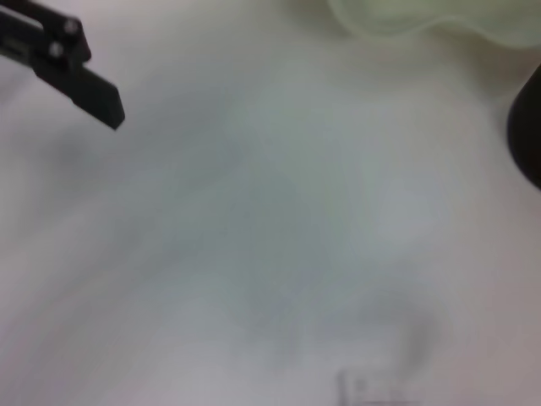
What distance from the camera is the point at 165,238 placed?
0.273 meters

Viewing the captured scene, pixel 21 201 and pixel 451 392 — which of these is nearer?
pixel 451 392

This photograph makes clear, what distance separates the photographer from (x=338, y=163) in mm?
275

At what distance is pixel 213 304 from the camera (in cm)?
26.0

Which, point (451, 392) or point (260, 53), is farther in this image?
point (260, 53)

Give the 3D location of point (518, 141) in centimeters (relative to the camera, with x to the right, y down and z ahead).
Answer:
(11.9, -3.1, 25.4)

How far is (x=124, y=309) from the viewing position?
0.866 feet

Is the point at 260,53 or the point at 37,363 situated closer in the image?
the point at 37,363

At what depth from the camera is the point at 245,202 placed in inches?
10.80

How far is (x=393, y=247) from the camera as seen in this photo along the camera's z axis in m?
0.260

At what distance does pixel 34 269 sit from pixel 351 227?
169mm

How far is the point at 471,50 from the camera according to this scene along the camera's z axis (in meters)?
0.286

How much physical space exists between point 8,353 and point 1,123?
0.432 ft

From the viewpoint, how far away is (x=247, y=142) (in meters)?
0.284

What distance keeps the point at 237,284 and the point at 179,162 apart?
7.6cm

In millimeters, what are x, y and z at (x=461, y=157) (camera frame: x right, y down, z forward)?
(97, -24, 269)

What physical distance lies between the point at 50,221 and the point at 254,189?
0.371 feet

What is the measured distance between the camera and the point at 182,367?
25.3 centimetres

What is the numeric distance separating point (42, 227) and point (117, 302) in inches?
2.41

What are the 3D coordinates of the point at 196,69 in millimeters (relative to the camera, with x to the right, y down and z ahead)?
(-47, -79, 301)

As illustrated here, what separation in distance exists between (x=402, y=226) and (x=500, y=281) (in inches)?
2.07
